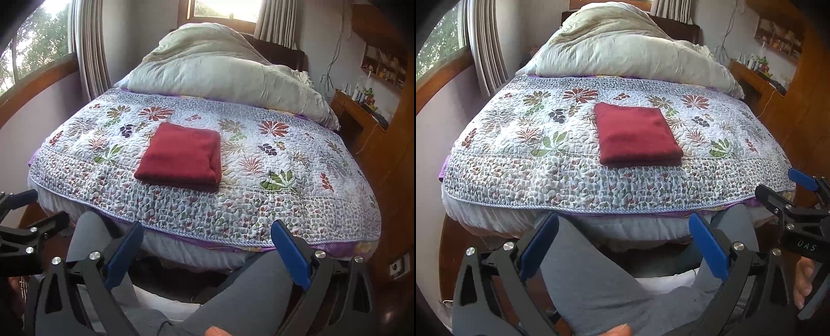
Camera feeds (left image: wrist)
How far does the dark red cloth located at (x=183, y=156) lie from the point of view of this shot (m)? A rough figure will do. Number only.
0.46

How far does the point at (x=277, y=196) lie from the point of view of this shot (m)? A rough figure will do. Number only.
0.45

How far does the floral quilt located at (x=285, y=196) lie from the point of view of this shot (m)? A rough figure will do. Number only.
0.44

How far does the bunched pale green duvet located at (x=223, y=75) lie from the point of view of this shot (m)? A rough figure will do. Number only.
0.80

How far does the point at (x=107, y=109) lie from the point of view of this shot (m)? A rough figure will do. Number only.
0.71

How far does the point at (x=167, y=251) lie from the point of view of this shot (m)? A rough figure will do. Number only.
0.44

